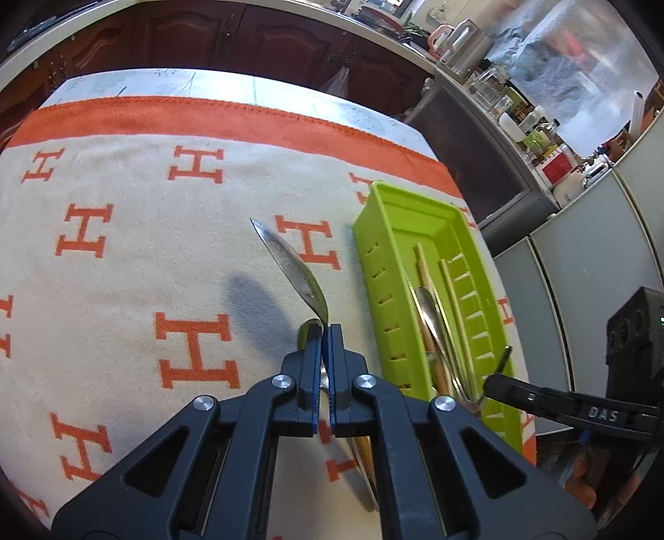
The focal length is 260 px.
Operator: Compare the depth of the spot at (276, 55) and the spot at (338, 227); which is closer to the camera? Answer in a sentence.
Robot: Of the spot at (276, 55) and the spot at (338, 227), the camera is closer to the spot at (338, 227).
Operator: Looking at this photo, is the spot at (446, 401) or the spot at (230, 67) farther from where the picture was taken? Answer in a sentence.
Robot: Comparing how far the spot at (446, 401) and the spot at (230, 67) are from the camera, the farther is the spot at (230, 67).
Operator: Estimate the camera's range to the spot at (247, 175). Answer in a sentence.
Robot: Relative to the camera, the spot at (247, 175) sits at a depth of 21.5 centimetres.
Operator: I'm trying to figure out if the spot at (434, 179) or the spot at (382, 75) is closer to the camera. Which? Answer in a sentence.
Robot: The spot at (434, 179) and the spot at (382, 75) differ in depth, and the closer of them is the spot at (434, 179).
